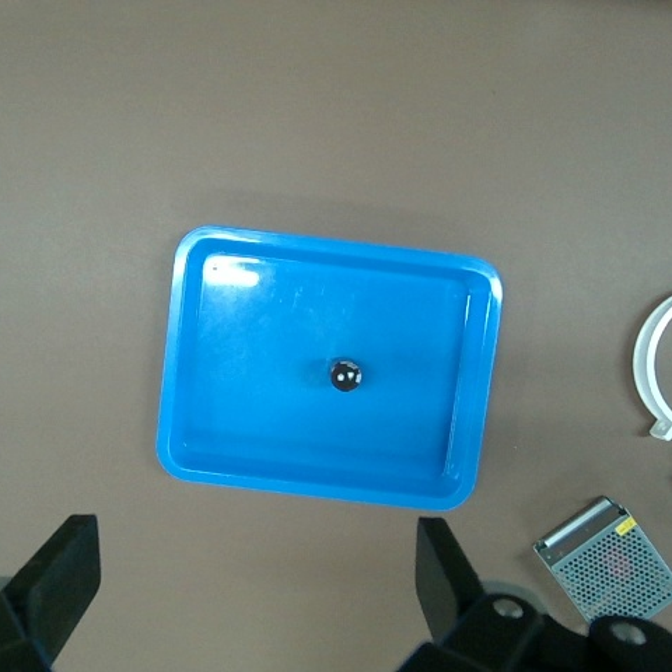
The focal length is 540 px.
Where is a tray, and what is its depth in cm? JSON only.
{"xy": [182, 364], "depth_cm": 56.9}
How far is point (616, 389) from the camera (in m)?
0.588
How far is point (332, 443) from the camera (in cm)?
59.1
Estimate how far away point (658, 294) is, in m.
0.580
